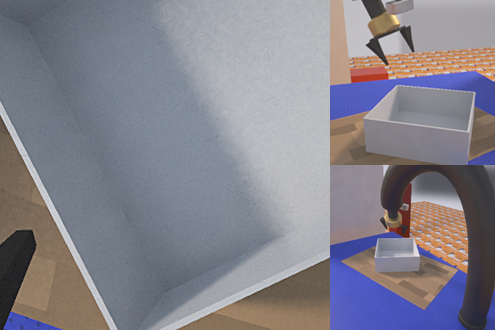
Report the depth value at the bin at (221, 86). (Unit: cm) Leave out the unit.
28.2
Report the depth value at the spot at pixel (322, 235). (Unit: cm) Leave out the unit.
22.4
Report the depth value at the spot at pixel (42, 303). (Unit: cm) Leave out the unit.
32.7
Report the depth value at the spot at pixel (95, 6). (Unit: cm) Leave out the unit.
30.1
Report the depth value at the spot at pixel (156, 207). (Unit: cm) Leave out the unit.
29.8
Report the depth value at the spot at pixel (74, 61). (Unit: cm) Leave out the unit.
30.7
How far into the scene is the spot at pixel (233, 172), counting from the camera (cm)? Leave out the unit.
28.3
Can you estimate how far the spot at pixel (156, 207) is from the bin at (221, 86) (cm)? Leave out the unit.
9.3
